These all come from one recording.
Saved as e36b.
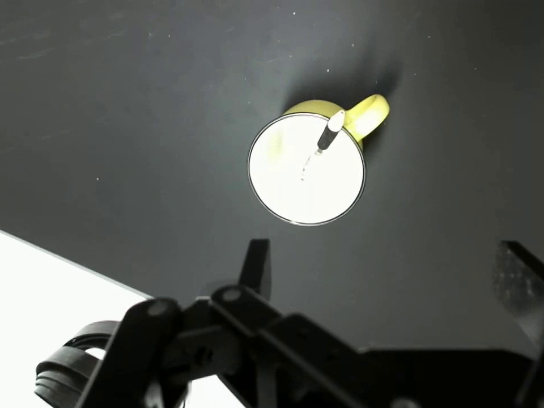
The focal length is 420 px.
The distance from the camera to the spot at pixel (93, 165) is 48.0 cm.
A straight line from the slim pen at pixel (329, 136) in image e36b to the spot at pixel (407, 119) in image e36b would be 11.1 cm long.
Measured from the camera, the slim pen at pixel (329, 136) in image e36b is 31.4 cm away.
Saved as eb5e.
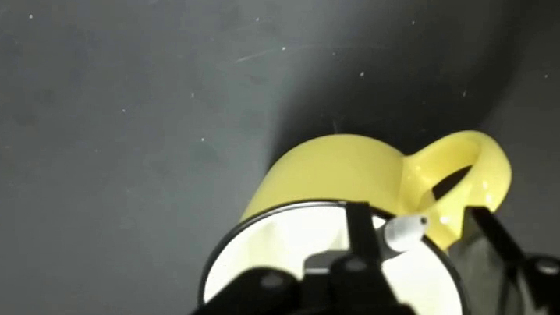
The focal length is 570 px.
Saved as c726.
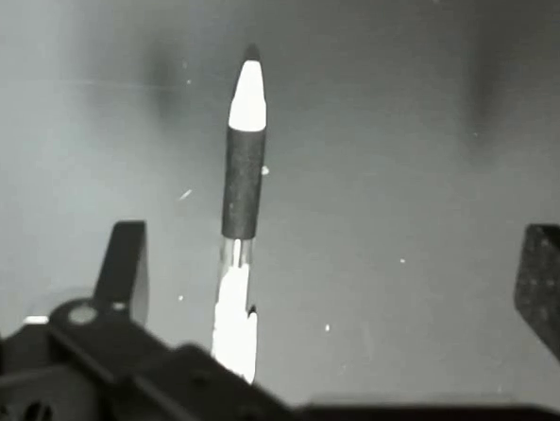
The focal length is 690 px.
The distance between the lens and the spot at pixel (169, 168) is 21.3 cm.
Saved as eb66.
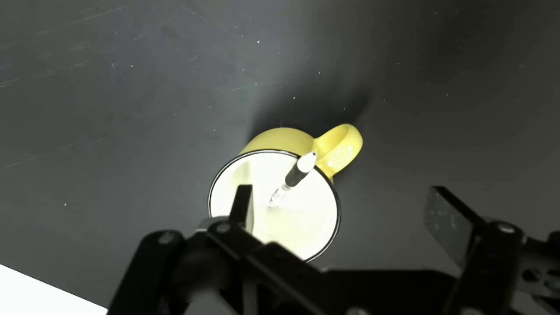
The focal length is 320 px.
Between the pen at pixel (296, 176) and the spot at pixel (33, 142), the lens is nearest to the pen at pixel (296, 176).
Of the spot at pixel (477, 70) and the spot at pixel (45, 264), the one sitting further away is the spot at pixel (45, 264).
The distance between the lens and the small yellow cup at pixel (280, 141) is 23.9 cm.
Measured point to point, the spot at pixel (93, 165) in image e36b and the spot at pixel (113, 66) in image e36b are 11.6 cm apart.
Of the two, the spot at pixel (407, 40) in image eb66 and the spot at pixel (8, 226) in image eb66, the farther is the spot at pixel (8, 226) in image eb66.
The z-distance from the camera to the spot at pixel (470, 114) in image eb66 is 27.5 cm.
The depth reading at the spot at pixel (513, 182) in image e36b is 38.3 cm.
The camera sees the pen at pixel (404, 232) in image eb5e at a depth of 16.2 cm.
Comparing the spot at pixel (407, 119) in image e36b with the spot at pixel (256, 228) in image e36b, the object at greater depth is the spot at pixel (256, 228) in image e36b.
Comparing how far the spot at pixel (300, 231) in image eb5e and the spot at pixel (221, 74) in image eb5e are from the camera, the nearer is the spot at pixel (300, 231) in image eb5e.
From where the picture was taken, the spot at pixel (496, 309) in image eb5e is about 13.7 cm away.
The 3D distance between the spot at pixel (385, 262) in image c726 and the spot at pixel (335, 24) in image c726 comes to 7.9 cm.
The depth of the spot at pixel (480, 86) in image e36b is 35.5 cm.
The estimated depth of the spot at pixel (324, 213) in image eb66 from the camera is 22.5 cm.
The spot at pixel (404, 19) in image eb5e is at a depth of 24.2 cm.
